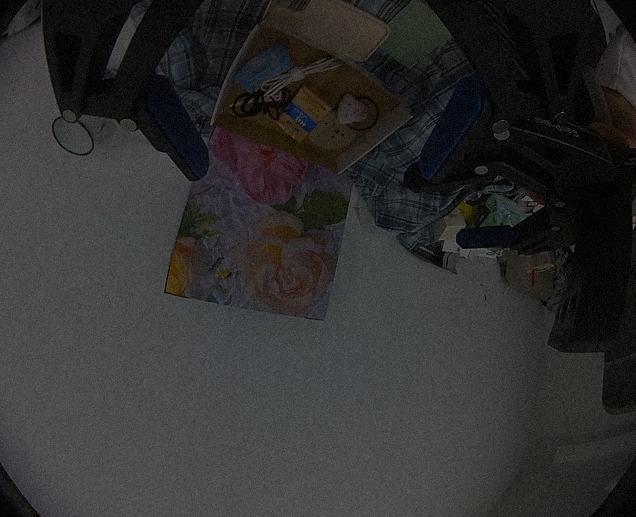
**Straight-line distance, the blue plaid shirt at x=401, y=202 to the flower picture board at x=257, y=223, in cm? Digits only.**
30.5

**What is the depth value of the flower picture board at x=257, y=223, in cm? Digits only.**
40.5

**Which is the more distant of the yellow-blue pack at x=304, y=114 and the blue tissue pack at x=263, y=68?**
yellow-blue pack

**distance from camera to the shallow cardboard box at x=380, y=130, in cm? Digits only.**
34.9

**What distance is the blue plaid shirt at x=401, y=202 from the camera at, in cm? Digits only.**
51.3

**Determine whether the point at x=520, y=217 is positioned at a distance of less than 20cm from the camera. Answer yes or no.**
No

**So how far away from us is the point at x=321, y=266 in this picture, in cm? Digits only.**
47.6

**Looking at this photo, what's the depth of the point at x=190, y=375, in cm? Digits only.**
35.2

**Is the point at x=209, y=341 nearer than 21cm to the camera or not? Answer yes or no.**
No

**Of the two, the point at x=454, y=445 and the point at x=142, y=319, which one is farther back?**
point at x=454, y=445

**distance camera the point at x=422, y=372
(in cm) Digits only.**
62.6

